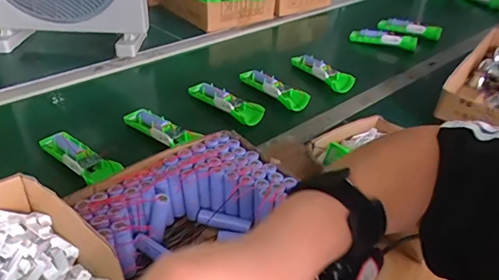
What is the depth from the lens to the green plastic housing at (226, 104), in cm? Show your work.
Edge pixels: (189, 87), (262, 119)
True size across the line of sight ≈ 14.6 cm
Size in pixels = √((262 - 189)² + (119 - 87)²) = 80 px
Focal length ≈ 420 px
Depth = focal length · true size / size in pixels = 420 · 14.6 / 80 = 76.7 cm
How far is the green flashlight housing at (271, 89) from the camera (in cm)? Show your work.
Edge pixels: (240, 73), (306, 106)
True size across the line of sight ≈ 14.6 cm
Size in pixels = √((306 - 240)² + (106 - 73)²) = 74 px
Depth = focal length · true size / size in pixels = 420 · 14.6 / 74 = 82.9 cm
